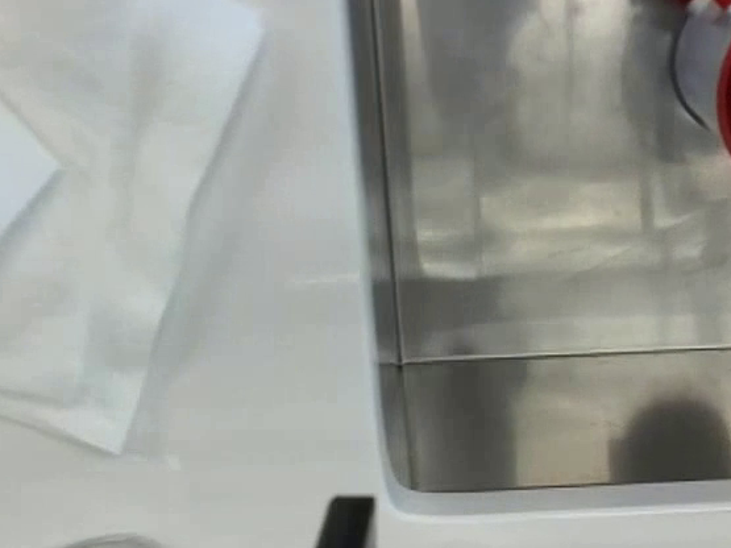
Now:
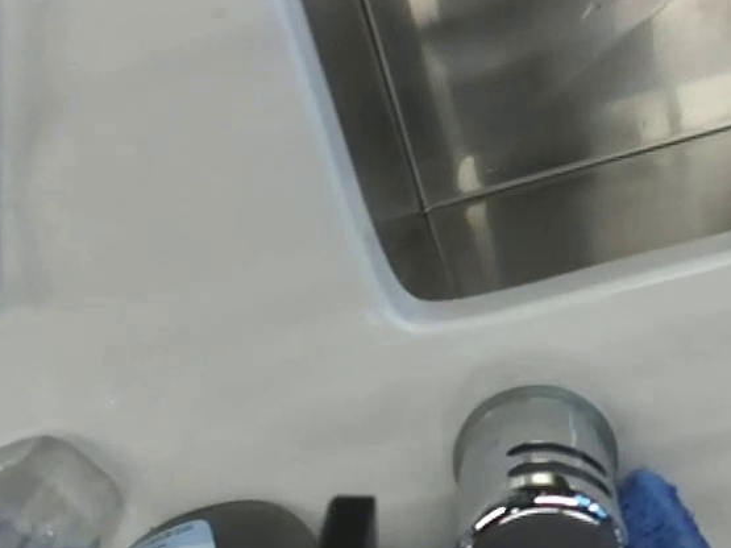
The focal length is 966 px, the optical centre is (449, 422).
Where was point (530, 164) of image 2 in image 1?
[482, 348]
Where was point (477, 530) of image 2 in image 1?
out of view
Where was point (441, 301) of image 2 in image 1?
[419, 492]
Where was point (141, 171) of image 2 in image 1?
[245, 393]
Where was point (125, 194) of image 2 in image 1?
[230, 404]
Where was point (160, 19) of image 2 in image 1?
[282, 311]
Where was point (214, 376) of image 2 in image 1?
[259, 521]
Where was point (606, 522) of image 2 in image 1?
out of view
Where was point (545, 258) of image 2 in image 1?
[488, 457]
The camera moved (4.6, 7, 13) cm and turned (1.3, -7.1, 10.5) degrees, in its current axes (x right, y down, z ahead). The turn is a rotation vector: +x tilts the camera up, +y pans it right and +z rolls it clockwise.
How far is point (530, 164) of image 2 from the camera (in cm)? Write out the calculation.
Match in image 1: (482, 348)
Lens distortion: small
Without the rotation = (482, 348) rotated by (-1.3, 7.1, -10.5) degrees = (590, 353)
Parallax in y = 353 − 164 = 189 px
Pixels from centre = 353 − 422 = -69 px
Depth = (focal length × move down − pixels from centre × move ahead) ÷ parallax = (966 × 7 − (-69) × 13) ÷ 189 = (6762 − (-897)) ÷ 189 = 7659 ÷ 189 = 40.5 cm
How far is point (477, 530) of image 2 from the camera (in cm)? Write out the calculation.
Match in image 1: out of view, so can't triangulate
Depth ≈ 21.8 cm
